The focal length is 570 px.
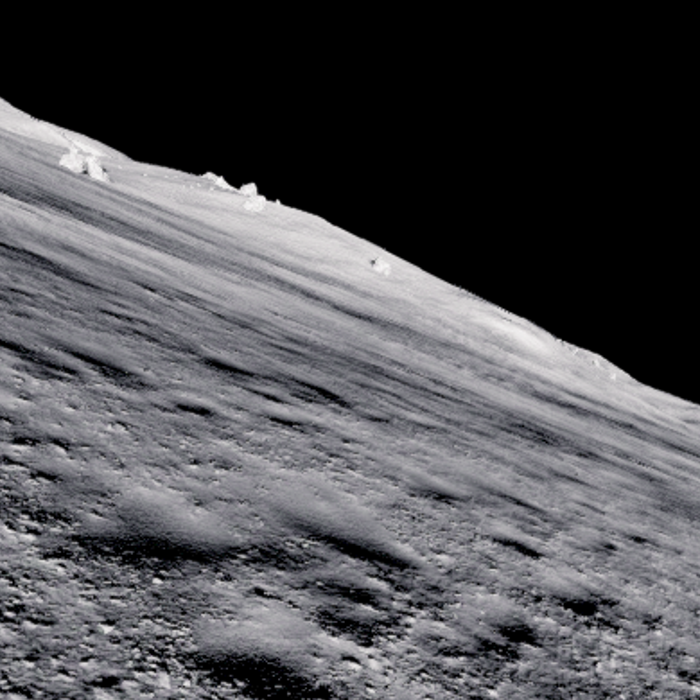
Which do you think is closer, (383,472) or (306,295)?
(383,472)

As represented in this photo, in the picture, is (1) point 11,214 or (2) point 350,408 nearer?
(2) point 350,408

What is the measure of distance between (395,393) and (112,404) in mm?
8169

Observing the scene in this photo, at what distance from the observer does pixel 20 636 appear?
2.63 meters

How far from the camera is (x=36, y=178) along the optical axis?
43.5 metres

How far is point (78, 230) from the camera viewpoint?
20.7 metres

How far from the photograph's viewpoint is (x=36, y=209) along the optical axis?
22370 mm

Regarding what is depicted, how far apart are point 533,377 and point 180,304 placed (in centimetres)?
4617

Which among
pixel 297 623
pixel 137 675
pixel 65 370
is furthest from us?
pixel 65 370

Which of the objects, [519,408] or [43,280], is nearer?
[43,280]

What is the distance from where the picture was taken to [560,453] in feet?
47.0

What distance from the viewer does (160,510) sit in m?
4.18

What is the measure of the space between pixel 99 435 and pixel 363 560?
8.02 feet

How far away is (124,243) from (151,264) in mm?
4333

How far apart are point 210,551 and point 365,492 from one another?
8.21ft

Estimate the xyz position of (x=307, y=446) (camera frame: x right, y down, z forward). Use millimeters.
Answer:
(-474, 1155, 6973)

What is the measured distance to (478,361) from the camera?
139ft

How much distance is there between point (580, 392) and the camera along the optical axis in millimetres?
64558

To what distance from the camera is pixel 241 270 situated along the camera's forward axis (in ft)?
117

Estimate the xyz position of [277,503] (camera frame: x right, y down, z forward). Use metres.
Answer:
(-0.60, 1.33, 5.05)

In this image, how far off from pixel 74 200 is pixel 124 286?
27.9 metres

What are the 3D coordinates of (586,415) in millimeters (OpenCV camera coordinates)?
(13672, 3794, 31890)

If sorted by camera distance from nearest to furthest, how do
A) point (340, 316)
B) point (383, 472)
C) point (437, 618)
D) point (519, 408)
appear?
point (437, 618), point (383, 472), point (519, 408), point (340, 316)
